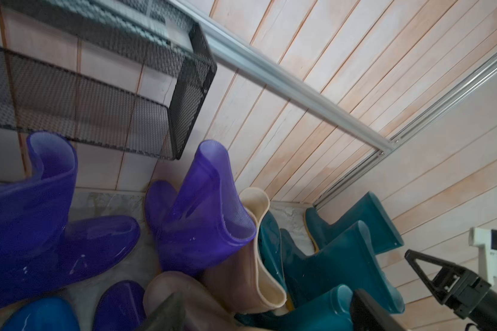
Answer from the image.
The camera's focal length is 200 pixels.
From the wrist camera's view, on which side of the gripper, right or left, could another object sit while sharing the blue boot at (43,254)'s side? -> Left.
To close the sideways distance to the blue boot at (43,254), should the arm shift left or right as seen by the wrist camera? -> Left.
